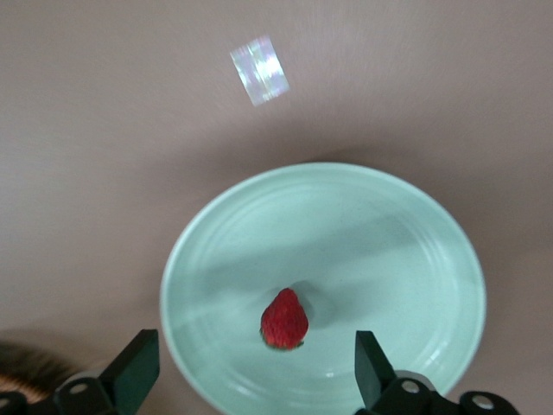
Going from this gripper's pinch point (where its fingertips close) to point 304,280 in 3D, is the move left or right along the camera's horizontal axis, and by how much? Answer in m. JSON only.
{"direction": "right", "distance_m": 0.027}

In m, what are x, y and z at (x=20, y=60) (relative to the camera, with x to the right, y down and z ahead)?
(-0.150, -0.088, 0.193)

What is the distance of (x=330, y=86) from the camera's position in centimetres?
18.7

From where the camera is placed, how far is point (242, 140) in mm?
199

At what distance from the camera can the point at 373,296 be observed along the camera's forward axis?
21.9 centimetres

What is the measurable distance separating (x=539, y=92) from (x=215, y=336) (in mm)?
244

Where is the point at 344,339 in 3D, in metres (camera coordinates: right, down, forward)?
(0.045, 0.088, 0.229)

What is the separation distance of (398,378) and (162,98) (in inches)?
7.20

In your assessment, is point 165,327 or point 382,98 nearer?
point 382,98

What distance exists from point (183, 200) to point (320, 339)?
13.2 cm

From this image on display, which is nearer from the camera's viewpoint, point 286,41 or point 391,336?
point 286,41

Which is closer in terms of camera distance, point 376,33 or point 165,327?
point 376,33

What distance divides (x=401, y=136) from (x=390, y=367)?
128 mm

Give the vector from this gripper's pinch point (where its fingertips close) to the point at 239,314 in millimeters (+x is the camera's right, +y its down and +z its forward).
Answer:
(-17, 8, 64)

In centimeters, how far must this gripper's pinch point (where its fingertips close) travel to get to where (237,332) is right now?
7.3

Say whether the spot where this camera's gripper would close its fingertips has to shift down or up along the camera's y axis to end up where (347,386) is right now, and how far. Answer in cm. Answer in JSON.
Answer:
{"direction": "down", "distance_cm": 6.3}

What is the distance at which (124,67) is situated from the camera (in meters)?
0.19

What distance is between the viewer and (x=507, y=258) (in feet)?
0.69

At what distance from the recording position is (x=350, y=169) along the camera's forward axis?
17.4 centimetres

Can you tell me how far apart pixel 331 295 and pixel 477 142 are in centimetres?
12.8

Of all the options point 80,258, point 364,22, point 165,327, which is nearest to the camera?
point 364,22

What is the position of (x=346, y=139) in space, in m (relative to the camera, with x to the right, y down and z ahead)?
(0.039, -0.042, 0.195)

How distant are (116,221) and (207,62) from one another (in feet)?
0.39

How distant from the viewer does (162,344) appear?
24.9 cm

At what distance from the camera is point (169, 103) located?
0.640 ft

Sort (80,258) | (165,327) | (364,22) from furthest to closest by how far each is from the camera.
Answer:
(80,258)
(165,327)
(364,22)

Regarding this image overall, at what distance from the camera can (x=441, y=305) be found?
0.690 feet
